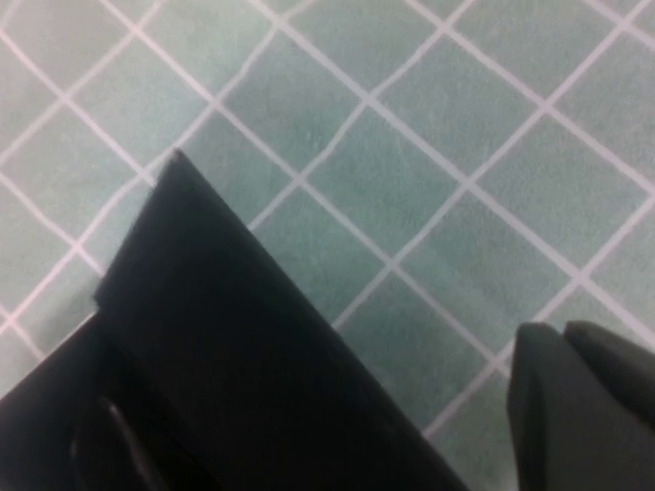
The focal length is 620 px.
Prompt: At what distance from the camera does the spot at pixel <562, 345> appear, in mm? Just the number.
Response: 104

Prompt: what depth is the spot at pixel <560, 40> at
Measure in mm. Just the number.
Response: 238

Prompt: Find the depth of the spot at pixel <392, 80>. Measure in mm. Just the number.
Response: 247

Prompt: How far back from the lens is the spot at pixel <189, 14>, in mm? Just the number.
Response: 269

Prompt: Could you estimate how far the spot at pixel <600, 411> is from the camera, in mm? Just the number.
Response: 81

